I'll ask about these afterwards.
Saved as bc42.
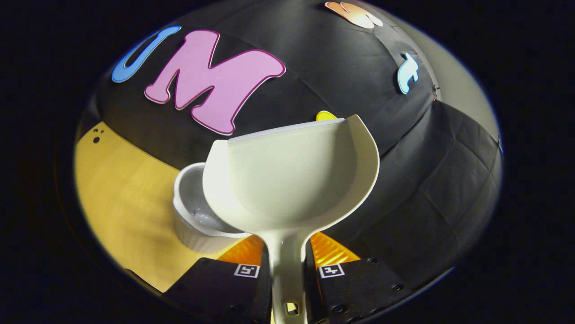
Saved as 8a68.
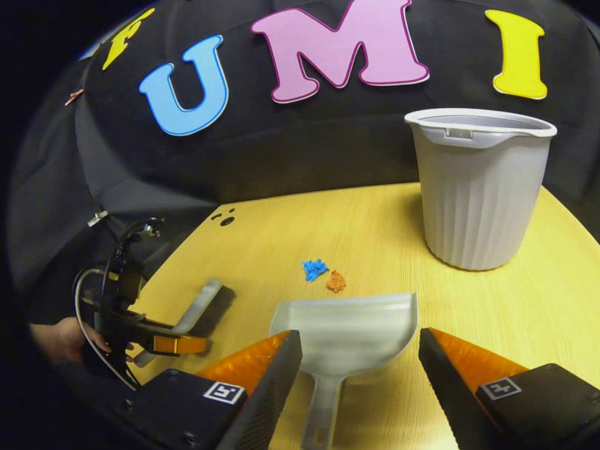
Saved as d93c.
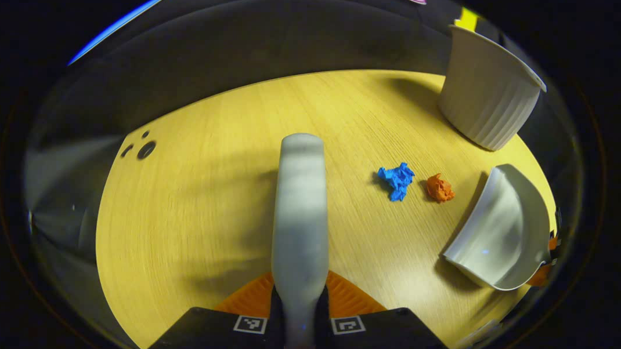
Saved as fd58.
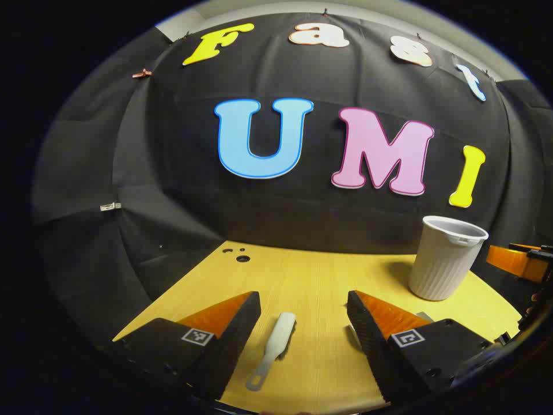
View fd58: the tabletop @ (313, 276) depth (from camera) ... 0.528 m.
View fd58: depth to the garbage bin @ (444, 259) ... 0.275 m.
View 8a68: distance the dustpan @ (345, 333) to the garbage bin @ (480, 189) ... 0.269 m.
